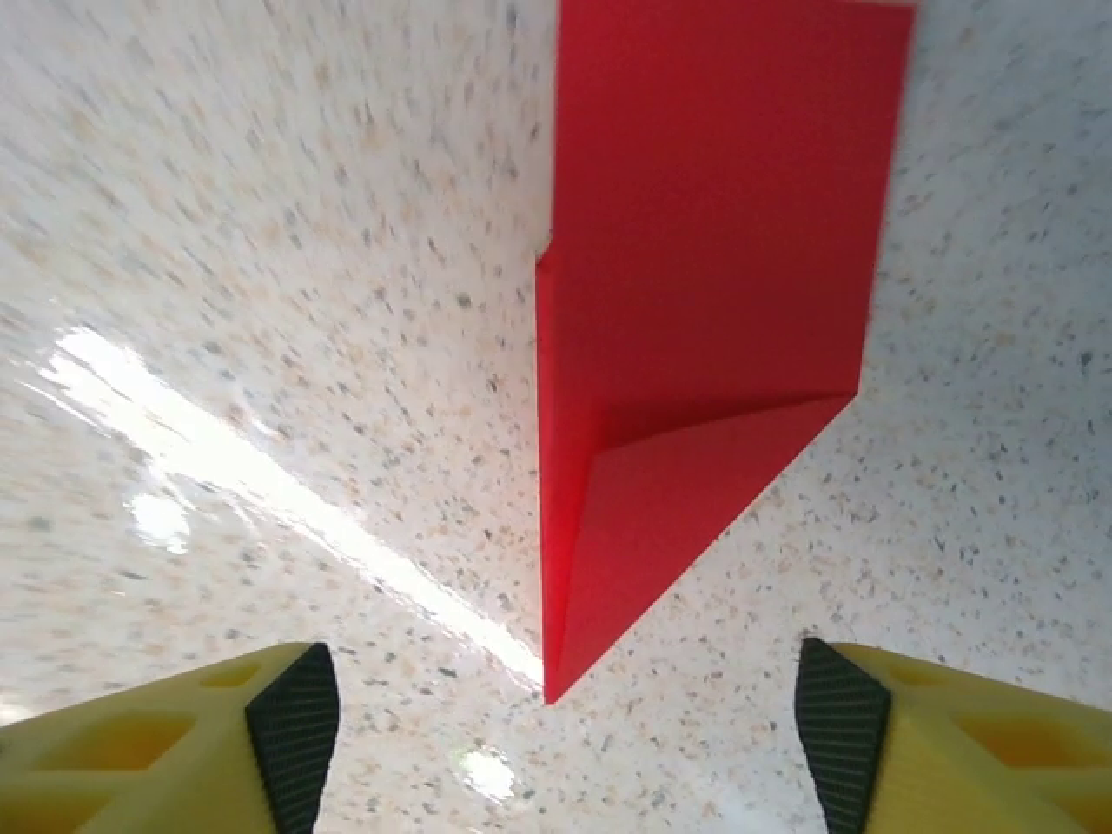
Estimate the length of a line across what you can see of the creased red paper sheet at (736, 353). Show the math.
True size ≈ 9.2 cm
Opposite edges: (538, 336), (858, 365)
Size in pixels = √((858 − 538)² + (365 − 336)²) = 321 px
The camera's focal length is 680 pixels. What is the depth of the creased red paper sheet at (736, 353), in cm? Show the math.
Depth = focal length × true size ÷ size in pixels = 680 × 9.2 ÷ 321 = 19.5 cm
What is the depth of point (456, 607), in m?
0.203
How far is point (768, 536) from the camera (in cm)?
20.3
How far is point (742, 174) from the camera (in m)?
0.184
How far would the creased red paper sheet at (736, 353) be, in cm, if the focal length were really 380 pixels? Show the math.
Depth = focal length × true size ÷ size in pixels = 380 × 9.2 ÷ 321 = 10.9 cm
